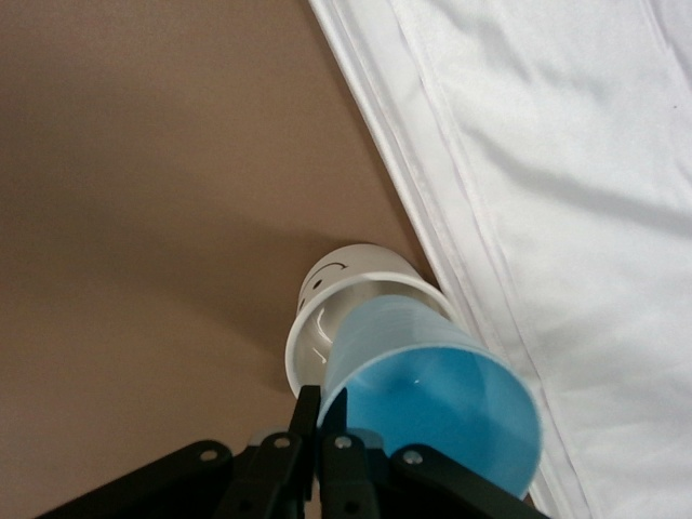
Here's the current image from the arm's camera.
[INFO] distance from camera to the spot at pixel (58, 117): 9.6 in
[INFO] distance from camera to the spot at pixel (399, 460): 4.3 in
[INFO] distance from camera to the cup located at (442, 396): 7.9 in
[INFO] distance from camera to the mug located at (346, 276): 8.5 in
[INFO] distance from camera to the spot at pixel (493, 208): 10.5 in
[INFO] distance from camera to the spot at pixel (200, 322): 11.2 in
